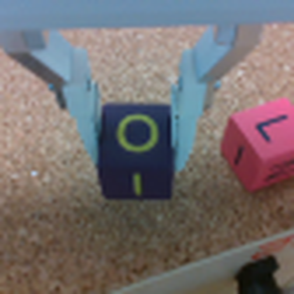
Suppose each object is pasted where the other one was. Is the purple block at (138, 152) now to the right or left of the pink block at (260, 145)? Right
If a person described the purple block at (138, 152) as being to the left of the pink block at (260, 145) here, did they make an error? No
